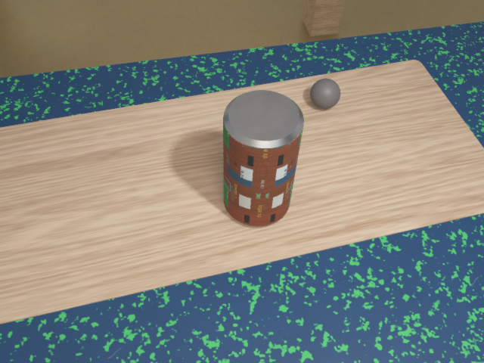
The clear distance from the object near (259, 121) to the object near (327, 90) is 11 centimetres.
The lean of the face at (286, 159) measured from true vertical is 0°.
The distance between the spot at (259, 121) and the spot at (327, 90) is 18 centimetres.
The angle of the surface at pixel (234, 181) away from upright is 0°.
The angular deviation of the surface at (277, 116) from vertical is 90°.
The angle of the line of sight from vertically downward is 38°.
